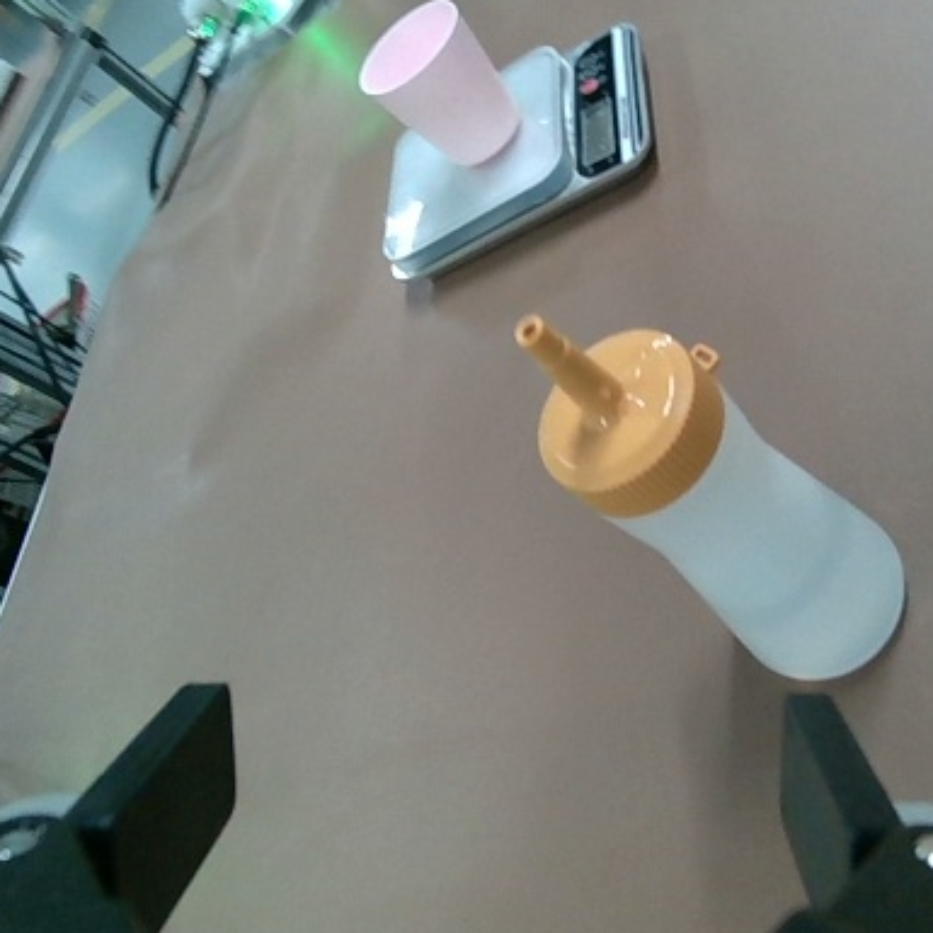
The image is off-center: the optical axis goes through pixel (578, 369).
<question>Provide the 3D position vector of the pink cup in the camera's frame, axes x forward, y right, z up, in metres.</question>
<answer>0.552, -0.087, 0.177</answer>
